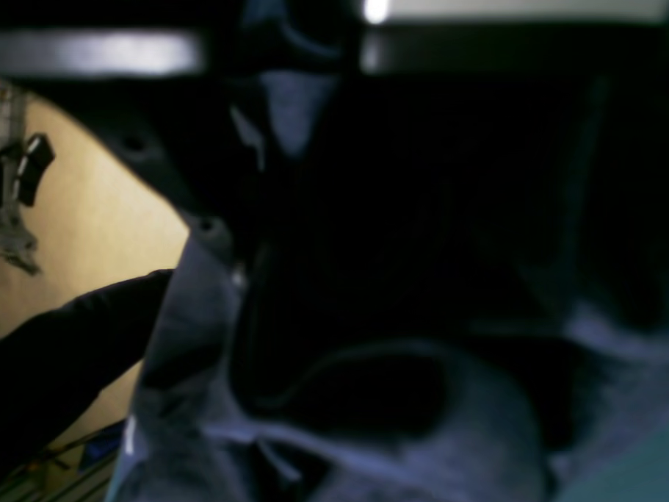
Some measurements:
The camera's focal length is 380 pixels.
proximity winner the spot at pixel (68,163) vs the spot at pixel (56,474): spot at pixel (56,474)
proximity winner the spot at pixel (6,227) vs the spot at pixel (153,253): spot at pixel (153,253)
proximity winner the spot at pixel (137,478) vs the spot at pixel (50,476): spot at pixel (137,478)
depth at the spot at pixel (37,120) (feet): 5.1
the spot at pixel (137,478) to the spot at pixel (153,253) straight line (feet): 4.3
range the spot at pixel (37,120) to the spot at pixel (50,476) (feet): 5.0
